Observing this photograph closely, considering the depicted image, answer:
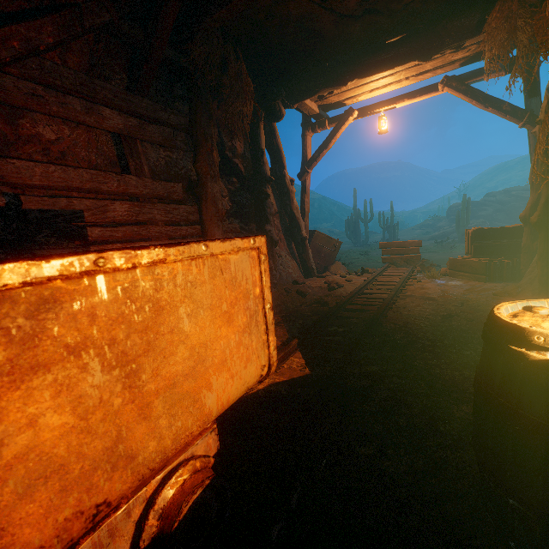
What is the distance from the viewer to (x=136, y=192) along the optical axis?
3357 millimetres

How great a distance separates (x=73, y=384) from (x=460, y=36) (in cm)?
585

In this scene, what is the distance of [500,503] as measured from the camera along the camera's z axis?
46.0 inches

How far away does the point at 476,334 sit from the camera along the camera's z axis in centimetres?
336

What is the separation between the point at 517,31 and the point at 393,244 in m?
5.58

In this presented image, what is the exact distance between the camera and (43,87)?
259 centimetres

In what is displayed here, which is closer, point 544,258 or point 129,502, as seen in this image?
point 129,502

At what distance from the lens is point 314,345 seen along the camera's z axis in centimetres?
343

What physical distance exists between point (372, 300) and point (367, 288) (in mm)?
1055

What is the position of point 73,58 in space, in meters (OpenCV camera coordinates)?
(-2.06, -2.21, 2.81)

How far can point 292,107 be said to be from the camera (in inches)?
219

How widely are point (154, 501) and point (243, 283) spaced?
916 millimetres

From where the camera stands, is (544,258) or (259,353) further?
(544,258)

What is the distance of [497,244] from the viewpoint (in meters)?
5.71

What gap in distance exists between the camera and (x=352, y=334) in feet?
12.0

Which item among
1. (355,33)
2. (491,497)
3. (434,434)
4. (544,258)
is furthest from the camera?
(355,33)

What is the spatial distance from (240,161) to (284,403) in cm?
463

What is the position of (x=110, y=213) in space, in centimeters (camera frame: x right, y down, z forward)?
(-186, -70, 311)

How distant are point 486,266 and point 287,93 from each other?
521 centimetres

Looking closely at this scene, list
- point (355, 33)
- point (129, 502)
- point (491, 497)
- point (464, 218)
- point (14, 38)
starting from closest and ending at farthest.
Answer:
point (129, 502) → point (491, 497) → point (14, 38) → point (355, 33) → point (464, 218)

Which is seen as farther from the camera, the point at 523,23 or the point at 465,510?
the point at 523,23

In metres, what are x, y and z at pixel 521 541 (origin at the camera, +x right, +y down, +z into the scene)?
(1.00, 1.08, 1.11)

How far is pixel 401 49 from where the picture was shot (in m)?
4.27
